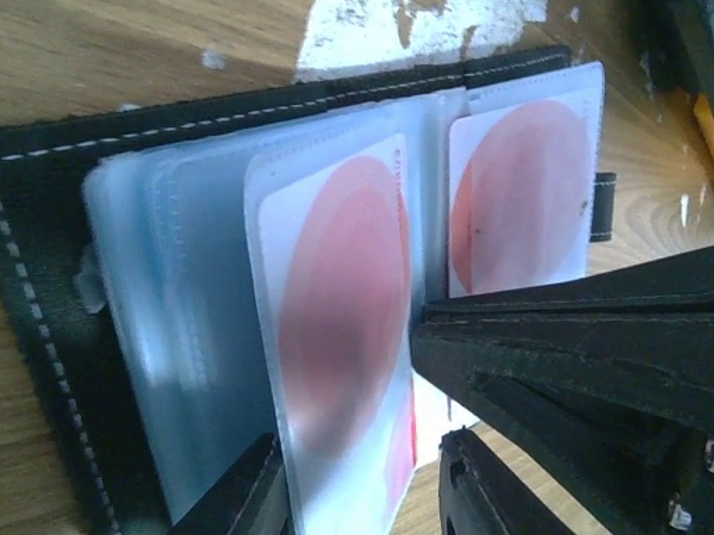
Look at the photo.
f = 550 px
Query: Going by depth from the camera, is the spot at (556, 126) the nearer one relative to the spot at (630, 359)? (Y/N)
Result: N.
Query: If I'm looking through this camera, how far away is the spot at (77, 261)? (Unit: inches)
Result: 3.0 inches.
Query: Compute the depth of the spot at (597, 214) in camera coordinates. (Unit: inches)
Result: 6.9 inches.
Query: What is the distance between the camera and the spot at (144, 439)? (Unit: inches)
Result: 3.5 inches.
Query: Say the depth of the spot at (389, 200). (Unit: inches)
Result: 4.3 inches.
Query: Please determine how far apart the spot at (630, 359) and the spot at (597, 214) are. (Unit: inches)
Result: 3.6 inches.
